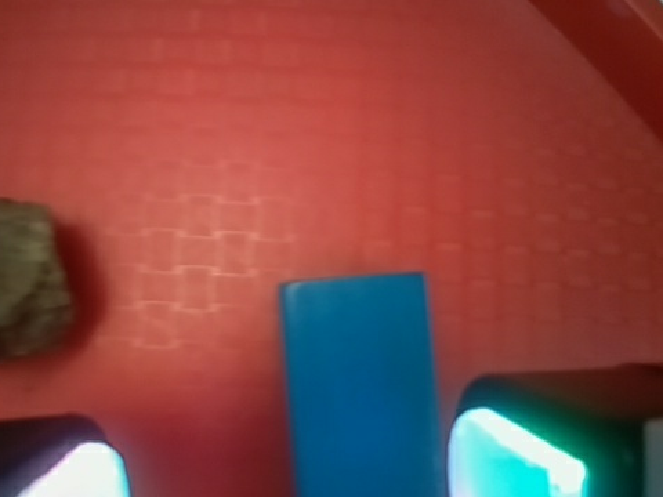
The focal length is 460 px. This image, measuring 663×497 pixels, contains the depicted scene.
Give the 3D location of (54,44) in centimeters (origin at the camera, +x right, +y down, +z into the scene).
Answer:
(-6.7, -5.0, 10.5)

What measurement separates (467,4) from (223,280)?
0.091 m

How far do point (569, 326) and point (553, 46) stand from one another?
2.78 inches

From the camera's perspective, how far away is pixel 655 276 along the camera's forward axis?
11.4 centimetres

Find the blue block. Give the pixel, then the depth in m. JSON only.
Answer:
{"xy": [363, 427], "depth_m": 0.082}

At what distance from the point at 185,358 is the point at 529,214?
0.282 ft

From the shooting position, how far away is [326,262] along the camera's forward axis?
105mm

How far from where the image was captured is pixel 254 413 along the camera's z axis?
0.097 meters

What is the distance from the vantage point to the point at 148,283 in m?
0.098

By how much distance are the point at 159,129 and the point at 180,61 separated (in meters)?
0.018

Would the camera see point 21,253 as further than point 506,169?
No

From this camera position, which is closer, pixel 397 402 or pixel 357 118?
pixel 397 402

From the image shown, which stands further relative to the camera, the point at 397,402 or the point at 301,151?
the point at 301,151

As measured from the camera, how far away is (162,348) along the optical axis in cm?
9.6

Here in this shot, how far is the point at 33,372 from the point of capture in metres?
0.092

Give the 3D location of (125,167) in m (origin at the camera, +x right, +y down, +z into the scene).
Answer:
(-0.047, -0.019, 0.102)

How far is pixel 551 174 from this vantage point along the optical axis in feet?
0.372

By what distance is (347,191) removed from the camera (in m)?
0.108
